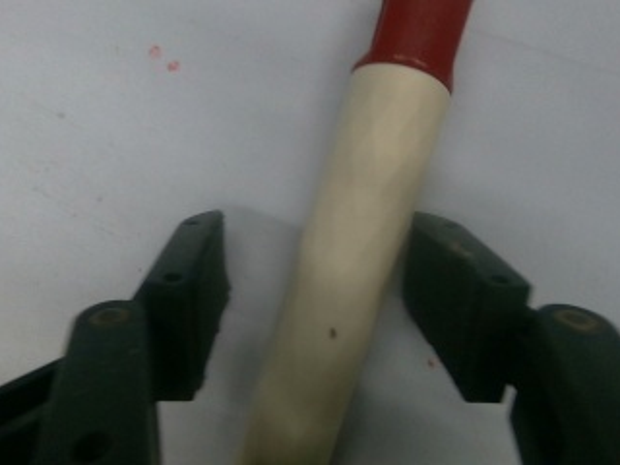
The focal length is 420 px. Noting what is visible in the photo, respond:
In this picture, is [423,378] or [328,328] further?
[423,378]

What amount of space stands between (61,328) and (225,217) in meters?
0.051

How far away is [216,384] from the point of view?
10.7 centimetres

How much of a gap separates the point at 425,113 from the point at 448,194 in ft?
0.114

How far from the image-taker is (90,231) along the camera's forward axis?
106mm

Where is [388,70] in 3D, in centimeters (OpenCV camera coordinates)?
(1.5, -3.2, 8.3)

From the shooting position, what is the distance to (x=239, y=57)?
11.1cm

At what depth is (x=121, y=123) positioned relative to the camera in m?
0.108

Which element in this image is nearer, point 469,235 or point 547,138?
point 469,235

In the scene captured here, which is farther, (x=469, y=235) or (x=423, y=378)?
(x=423, y=378)

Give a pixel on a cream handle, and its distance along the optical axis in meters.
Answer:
(367, 194), 0.083 meters

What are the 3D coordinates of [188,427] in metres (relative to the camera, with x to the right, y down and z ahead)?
(-0.031, 0.050, 0.105)

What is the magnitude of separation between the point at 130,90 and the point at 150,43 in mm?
14

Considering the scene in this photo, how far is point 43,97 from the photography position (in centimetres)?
10.6

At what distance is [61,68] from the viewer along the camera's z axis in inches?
4.22

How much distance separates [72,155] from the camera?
0.106m

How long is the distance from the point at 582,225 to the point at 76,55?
0.143 metres

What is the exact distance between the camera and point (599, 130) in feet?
0.390
